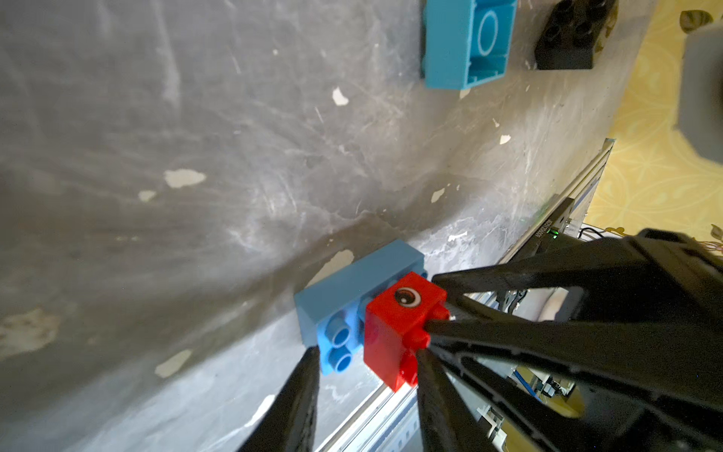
Figure out whether the upturned light-blue brick located at (465, 43) lies left or right of the hand.
right
Describe the move, relative to the hand, that would put the fingertips at the red lego brick located at (399, 332). Measure in centimeters. Digits only. Use signs: + is right and down and forward.
(1.3, -1.0, 0.4)
the depth at the upturned light-blue brick located at (465, 43)? Measure in centimeters. Digits only.
9.0
How far apart are the jaw tips and the long light-blue brick located at (351, 289)? Measure in centimeters. Digits only.
2.6
How far is the black brick located at (567, 34) from the end of the gripper fingers? Measure in centimeters. Digits only.
21.6
